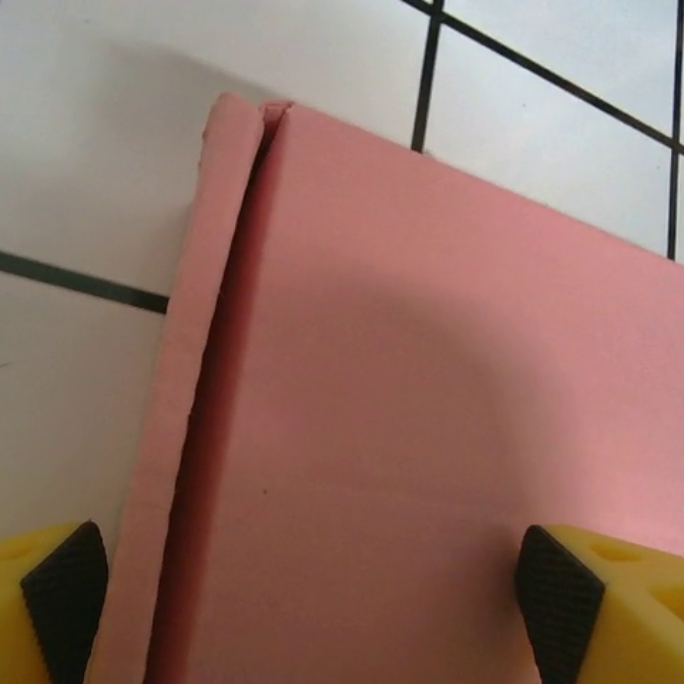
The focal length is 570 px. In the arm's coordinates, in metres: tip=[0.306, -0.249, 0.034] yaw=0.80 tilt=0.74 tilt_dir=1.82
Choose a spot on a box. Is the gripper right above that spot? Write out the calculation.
Box: at (449, 401)
Spot straight below the gripper: (312, 550)
Error right in the image ≈ 0.021 m
Error up in the image ≈ 0.024 m
Image right, in the arm's axes = (cos(yaw), sin(yaw)) = (cos(0.80), sin(0.80)) = (0.697, 0.717)
Image up, in the arm's axes = (-sin(yaw), cos(yaw)) = (-0.717, 0.697)
Move = error right × image right + error up × image up = 0.021 × (0.697, 0.717) + 0.024 × (-0.717, 0.697) = (-0.003, 0.032) m
New position = tip + move = (0.306, -0.249) + (-0.003, 0.032) = (0.303, -0.217) m
Length of the move = √((-0.003)² + 0.032²) = 0.032 m
Lined up (within 0.02 m)? 0.032 ≥ 0.02, so no
